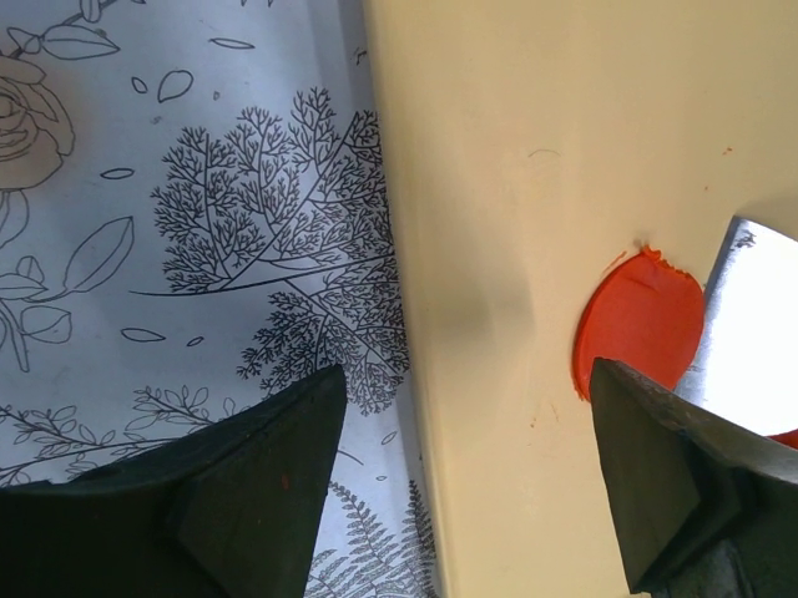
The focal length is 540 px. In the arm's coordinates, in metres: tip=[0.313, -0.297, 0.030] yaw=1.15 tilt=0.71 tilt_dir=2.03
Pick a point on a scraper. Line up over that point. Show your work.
Scraper: at (792, 355)
Where the gripper would land: (440, 350)
Gap right in the picture: about 0.146 m
Gap up in the picture: about -0.025 m
Picture right, in the arm's axes = (cos(yaw), sin(yaw)) = (cos(1.15), sin(1.15)) = (0.408, 0.913)
Picture up, in the arm's axes = (-sin(yaw), cos(yaw)) = (-0.913, 0.408)
Move = gap right * picture right + gap up * picture up = 0.146 * (0.408, 0.913) + (-0.025) * (-0.913, 0.408) = (0.082, 0.123) m
New position = tip + move = (0.313, -0.297) + (0.082, 0.123) = (0.395, -0.174) m
Distance to move = sqrt(0.082^2 + 0.123^2) = 0.148 m
Lined up before moving (within 0.02 m)? 0.148 >= 0.02, so no
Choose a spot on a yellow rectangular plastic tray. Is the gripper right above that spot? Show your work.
Yellow rectangular plastic tray: at (601, 123)
Where the gripper would land: (440, 350)
Gap right in the picture: about 0.054 m
Gap up in the picture: about 0.065 m
Picture right, in the arm's axes = (cos(yaw), sin(yaw)) = (cos(1.15), sin(1.15)) = (0.408, 0.913)
Picture up, in the arm's axes = (-sin(yaw), cos(yaw)) = (-0.913, 0.408)
Move = gap right * picture right + gap up * picture up = 0.054 * (0.408, 0.913) + 0.065 * (-0.913, 0.408) = (-0.037, 0.076) m
New position = tip + move = (0.313, -0.297) + (-0.037, 0.076) = (0.276, -0.221) m
Distance to move = sqrt((-0.037)^2 + 0.076^2) = 0.085 m
Lined up (within 0.02 m)? 0.085 >= 0.02, so no
